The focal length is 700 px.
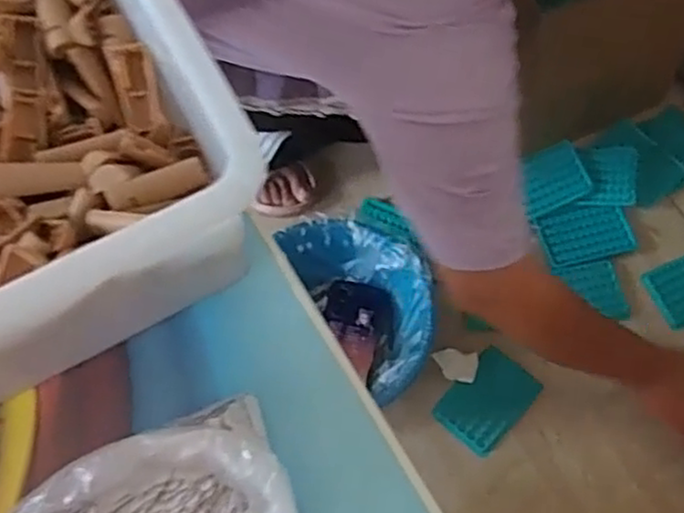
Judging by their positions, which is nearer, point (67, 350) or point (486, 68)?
point (67, 350)

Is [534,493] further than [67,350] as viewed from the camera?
Yes

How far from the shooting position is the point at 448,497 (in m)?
0.853

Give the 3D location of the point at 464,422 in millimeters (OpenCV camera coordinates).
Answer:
(159, 217, 887)

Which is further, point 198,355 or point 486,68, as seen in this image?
point 486,68

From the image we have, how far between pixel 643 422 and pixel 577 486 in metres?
0.114

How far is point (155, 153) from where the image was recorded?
410 millimetres

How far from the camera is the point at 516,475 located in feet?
2.771

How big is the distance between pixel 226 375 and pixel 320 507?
0.307 feet

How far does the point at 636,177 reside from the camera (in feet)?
3.285

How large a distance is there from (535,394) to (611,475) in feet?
0.458

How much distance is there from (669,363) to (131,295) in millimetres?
620

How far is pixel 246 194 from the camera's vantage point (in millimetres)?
349

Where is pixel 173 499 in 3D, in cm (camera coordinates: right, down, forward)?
(-8.8, 12.9, 37.2)

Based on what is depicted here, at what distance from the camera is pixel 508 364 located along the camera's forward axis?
0.903 m

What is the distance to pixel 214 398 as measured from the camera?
1.324 feet

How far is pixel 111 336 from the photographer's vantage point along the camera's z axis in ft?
1.388

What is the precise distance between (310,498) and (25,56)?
0.959 ft

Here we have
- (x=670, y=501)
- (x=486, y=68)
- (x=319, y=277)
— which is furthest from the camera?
(x=319, y=277)

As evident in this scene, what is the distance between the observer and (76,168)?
15.86 inches

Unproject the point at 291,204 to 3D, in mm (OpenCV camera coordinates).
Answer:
(-67, -69, 1037)

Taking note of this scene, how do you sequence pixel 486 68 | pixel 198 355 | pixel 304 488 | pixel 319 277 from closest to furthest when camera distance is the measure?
1. pixel 304 488
2. pixel 198 355
3. pixel 486 68
4. pixel 319 277

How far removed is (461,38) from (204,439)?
15.72 inches
